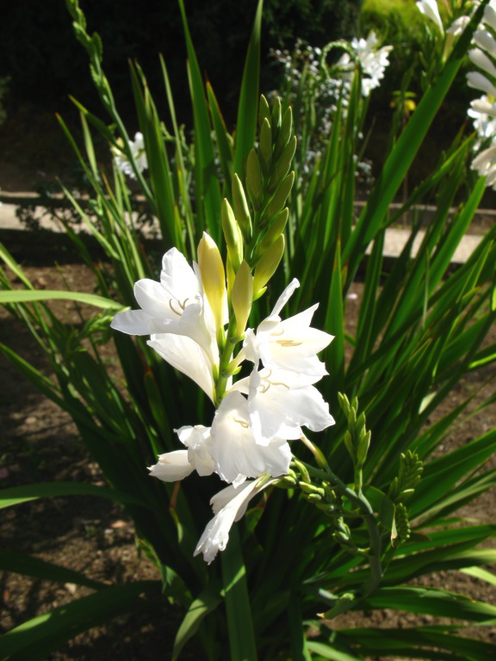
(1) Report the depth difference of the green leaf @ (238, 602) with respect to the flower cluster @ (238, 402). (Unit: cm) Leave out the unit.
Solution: 21.1
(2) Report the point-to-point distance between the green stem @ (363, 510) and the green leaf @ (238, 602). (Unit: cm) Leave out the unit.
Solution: 16.4
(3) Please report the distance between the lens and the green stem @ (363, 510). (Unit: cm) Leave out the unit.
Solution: 55.0
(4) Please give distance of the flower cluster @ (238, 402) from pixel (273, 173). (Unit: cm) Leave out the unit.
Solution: 11.0
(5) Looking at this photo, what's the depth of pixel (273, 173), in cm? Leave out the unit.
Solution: 46.4
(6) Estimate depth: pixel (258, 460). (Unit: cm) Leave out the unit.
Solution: 45.3
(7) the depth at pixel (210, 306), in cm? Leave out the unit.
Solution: 48.2
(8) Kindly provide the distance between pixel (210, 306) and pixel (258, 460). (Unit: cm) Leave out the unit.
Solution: 8.2
